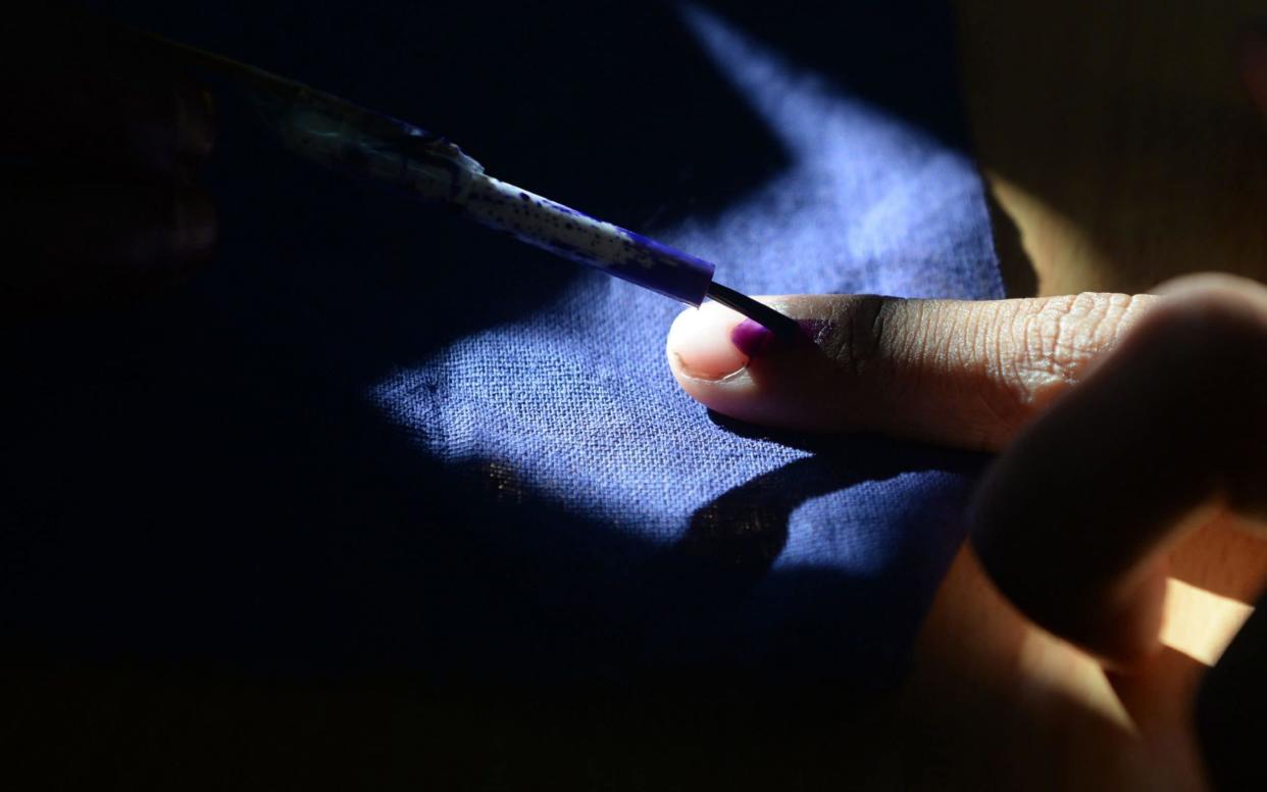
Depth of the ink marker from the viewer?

21.1 centimeters

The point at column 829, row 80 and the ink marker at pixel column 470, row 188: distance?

9.0 centimeters

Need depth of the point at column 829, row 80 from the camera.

27.8 centimeters

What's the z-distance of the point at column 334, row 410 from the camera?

21.7 centimeters

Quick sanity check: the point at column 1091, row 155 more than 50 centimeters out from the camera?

no

